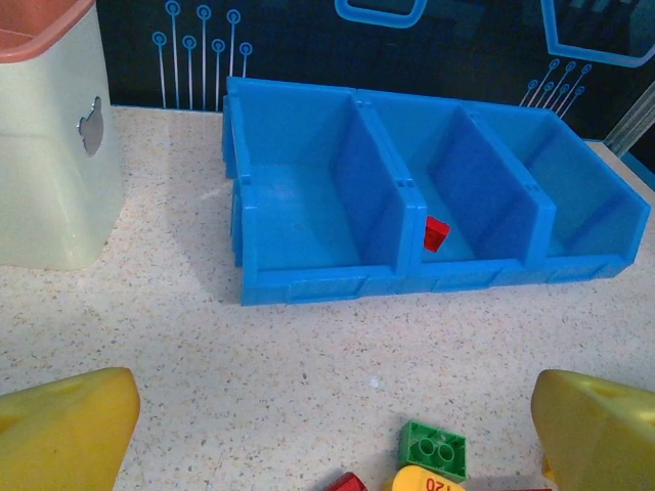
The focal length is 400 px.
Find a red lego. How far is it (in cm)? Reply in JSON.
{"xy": [437, 229], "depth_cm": 46.2}
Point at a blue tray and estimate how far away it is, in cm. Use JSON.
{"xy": [340, 171], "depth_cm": 50.2}
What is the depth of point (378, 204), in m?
0.404
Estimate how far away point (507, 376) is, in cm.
39.1
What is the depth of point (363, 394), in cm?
34.7
